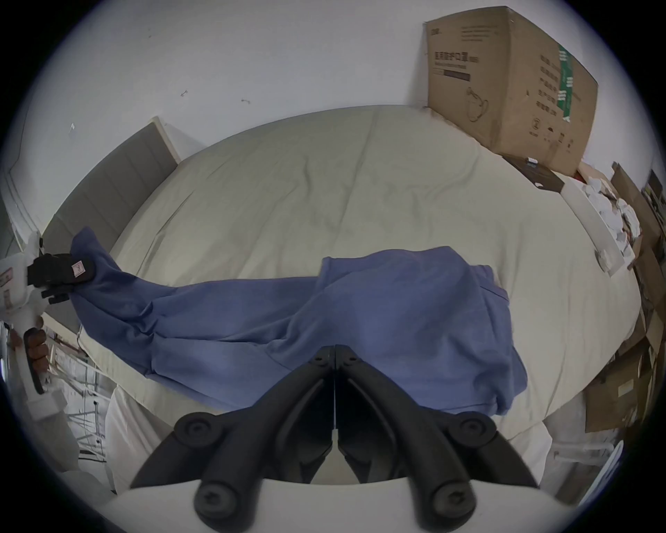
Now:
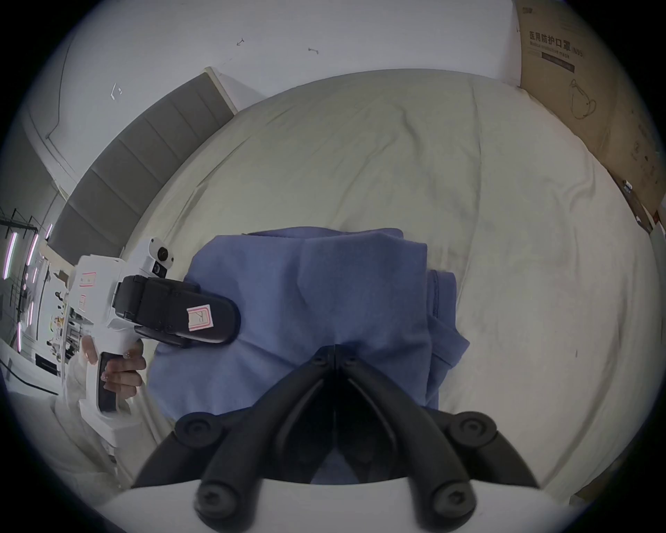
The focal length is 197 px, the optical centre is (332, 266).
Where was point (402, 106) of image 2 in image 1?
[308, 154]
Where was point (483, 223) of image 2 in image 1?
[344, 232]
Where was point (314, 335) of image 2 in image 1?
[244, 309]
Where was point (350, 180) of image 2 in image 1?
[264, 222]
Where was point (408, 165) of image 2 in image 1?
[300, 205]
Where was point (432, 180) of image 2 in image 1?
[314, 212]
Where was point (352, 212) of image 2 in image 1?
[264, 242]
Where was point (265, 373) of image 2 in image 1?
[221, 340]
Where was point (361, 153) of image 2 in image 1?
[272, 201]
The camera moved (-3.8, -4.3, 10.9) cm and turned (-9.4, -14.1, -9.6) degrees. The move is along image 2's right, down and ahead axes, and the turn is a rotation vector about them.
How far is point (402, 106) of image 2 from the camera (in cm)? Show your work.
Match in image 1: (308, 154)
Lens distortion: too large to triangulate
Depth by eye ≈ 27.4 cm
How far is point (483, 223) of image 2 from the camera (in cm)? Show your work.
Match in image 1: (344, 232)
Lens distortion: too large to triangulate
Depth by eye ≈ 13.3 cm
